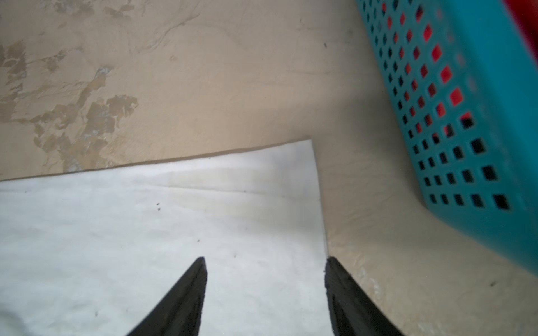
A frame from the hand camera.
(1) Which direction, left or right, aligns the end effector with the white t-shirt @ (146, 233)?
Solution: left
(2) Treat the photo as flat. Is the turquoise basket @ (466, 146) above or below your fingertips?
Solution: above
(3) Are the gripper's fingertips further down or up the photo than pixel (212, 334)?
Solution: up
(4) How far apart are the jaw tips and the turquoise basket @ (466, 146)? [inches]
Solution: 4.2
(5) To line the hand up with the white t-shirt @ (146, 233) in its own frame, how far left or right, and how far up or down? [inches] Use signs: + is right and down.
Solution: -4.2, 1.6
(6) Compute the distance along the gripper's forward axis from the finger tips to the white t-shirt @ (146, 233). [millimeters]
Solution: 66
